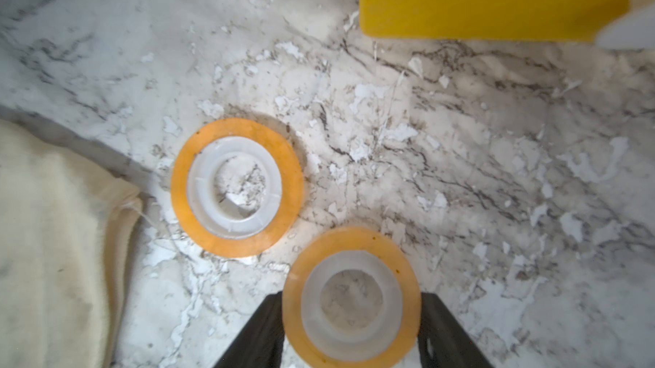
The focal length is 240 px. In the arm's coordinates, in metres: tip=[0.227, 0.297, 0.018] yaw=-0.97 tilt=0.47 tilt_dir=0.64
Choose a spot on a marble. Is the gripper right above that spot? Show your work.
Marble: pixel (511, 154)
Going straight down, the gripper lands at: (347, 296)
Offset right in the image ≈ 0.070 m
Offset up in the image ≈ 0.058 m
Image right, in the arm's axes = (cos(yaw), sin(yaw)) = (cos(-0.97), sin(-0.97)) = (0.565, -0.825)
Image up, in the arm's axes = (-sin(yaw), cos(yaw)) = (0.825, 0.565)
Move = offset right × image right + offset up × image up = 0.070 × (0.565, -0.825) + 0.058 × (0.825, 0.565) = (0.087, -0.025) m
Goal = tip + move = (0.227, 0.297) + (0.087, -0.025) = (0.314, 0.272) m
Length of the move = √(0.087² + (-0.025)²) = 0.091 m
Lined up (within 0.02 m)? 0.091 ≥ 0.02, so no
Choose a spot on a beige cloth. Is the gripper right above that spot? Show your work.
Beige cloth: pixel (66, 216)
Going straight down, the gripper lands at: (347, 296)
Offset right in the image ≈ -0.109 m
Offset up in the image ≈ 0.034 m
Image right, in the arm's axes = (cos(yaw), sin(yaw)) = (cos(-0.97), sin(-0.97)) = (0.565, -0.825)
Image up, in the arm's axes = (-sin(yaw), cos(yaw)) = (0.825, 0.565)
Move = offset right × image right + offset up × image up = -0.109 × (0.565, -0.825) + 0.034 × (0.825, 0.565) = (-0.034, 0.109) m
Goal = tip + move = (0.227, 0.297) + (-0.034, 0.109) = (0.193, 0.406) m
Length of the move = √((-0.034)² + 0.109²) = 0.114 m
Lined up (within 0.02 m)? 0.114 ≥ 0.02, so no
